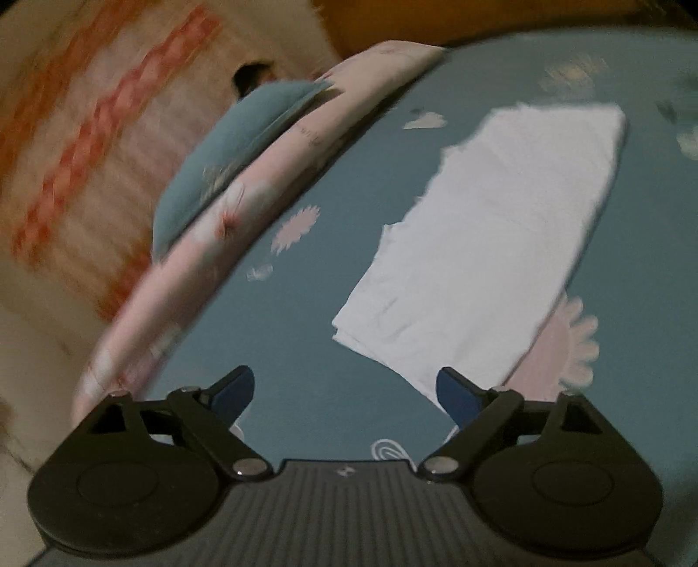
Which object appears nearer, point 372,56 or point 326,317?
point 326,317

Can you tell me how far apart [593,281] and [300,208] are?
705 millimetres

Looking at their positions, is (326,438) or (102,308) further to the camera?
(102,308)

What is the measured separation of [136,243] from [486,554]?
2526 millimetres

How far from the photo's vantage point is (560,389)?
8.47 inches

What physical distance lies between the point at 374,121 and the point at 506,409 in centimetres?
97.7

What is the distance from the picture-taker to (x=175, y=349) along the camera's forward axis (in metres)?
0.865

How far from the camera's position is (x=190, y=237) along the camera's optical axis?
81.2 cm

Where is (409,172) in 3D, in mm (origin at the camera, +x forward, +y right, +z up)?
(567, 122, 229)

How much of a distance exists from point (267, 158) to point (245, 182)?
8.9 cm

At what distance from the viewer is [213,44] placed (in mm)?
1684

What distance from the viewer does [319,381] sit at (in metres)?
0.409

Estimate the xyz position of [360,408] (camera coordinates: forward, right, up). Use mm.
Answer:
(341, 18, -125)

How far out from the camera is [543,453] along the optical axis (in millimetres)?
58

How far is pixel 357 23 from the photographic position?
110.3 centimetres

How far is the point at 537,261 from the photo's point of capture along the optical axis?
0.295 metres

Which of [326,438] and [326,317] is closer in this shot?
[326,438]

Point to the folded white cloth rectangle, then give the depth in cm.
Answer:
[484,244], 35.2 cm
